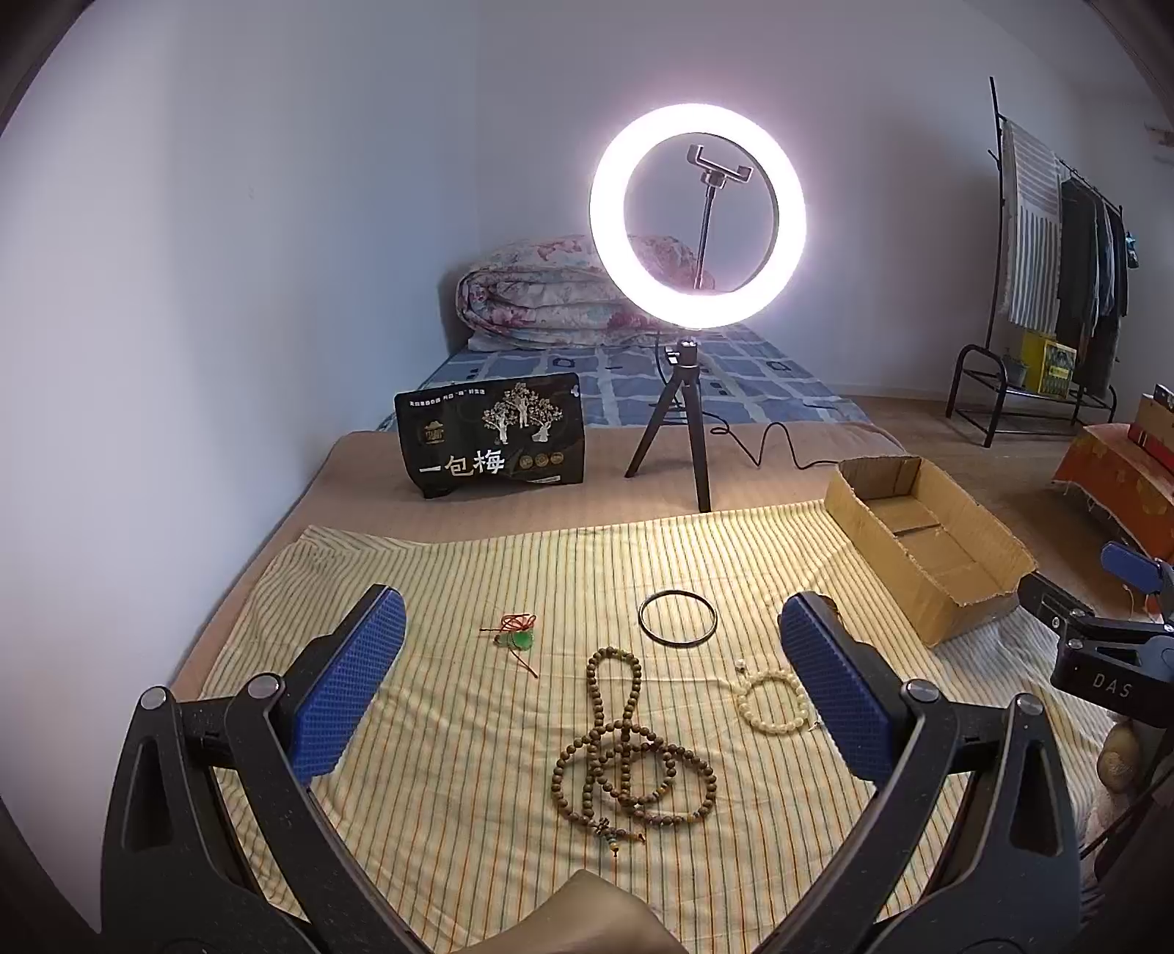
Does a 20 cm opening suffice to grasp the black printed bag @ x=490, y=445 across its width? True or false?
true
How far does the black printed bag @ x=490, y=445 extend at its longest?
23.4 cm
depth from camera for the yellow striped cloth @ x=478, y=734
28.2 cm
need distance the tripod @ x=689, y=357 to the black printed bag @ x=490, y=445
26.1 cm
